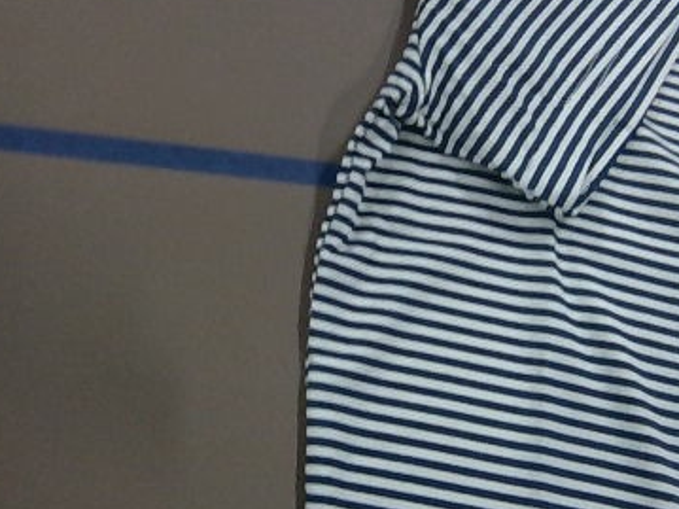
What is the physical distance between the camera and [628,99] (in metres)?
0.347

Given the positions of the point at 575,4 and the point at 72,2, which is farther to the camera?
the point at 575,4

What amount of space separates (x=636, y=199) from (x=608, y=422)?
87mm

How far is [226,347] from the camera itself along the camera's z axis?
0.975 ft

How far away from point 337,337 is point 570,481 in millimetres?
96

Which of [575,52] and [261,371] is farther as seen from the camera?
[575,52]

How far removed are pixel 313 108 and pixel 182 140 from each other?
5.0 centimetres

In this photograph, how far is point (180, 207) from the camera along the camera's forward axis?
0.308m

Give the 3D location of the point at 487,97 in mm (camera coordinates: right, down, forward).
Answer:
(55, -58, 330)

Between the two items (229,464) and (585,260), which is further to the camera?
(585,260)

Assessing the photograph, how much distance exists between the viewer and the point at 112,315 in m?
0.293

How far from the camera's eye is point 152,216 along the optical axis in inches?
11.99

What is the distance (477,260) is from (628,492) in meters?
0.098

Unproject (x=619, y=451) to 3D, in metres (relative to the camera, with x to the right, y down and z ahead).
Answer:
(0.100, 0.070, 0.313)

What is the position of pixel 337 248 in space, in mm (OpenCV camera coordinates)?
(-1, -2, 313)

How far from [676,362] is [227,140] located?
0.184m

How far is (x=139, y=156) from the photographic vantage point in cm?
31.0

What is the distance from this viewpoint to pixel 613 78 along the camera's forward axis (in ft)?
1.141

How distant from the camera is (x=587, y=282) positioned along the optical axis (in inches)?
12.87

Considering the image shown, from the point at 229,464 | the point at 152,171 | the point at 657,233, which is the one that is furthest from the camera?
the point at 657,233

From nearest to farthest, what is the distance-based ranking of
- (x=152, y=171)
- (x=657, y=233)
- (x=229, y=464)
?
(x=229, y=464) < (x=152, y=171) < (x=657, y=233)

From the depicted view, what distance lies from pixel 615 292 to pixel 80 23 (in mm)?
219

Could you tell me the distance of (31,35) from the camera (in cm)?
31.4
